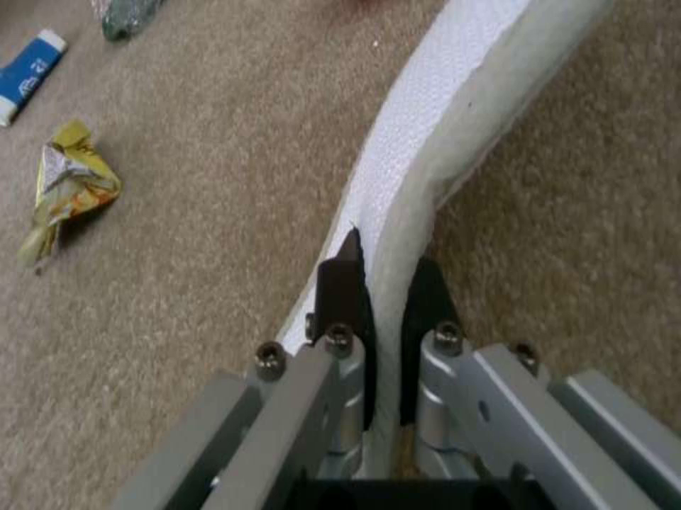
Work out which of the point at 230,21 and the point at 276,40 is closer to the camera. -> The point at 276,40
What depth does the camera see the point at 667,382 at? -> 0.100 metres
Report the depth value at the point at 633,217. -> 0.120 metres
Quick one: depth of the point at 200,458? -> 0.063 metres
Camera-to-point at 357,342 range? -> 0.093 metres
